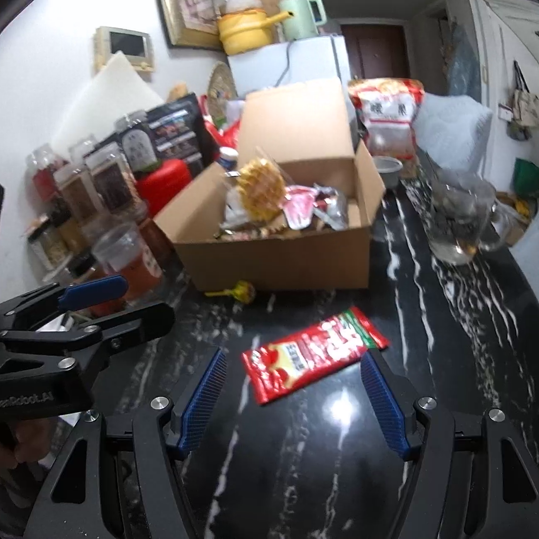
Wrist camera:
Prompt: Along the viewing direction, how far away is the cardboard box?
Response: Roughly 435mm.

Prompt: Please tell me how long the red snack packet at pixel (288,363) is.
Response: I'd say 134mm.

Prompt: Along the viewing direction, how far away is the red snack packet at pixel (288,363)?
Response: That's 236mm.

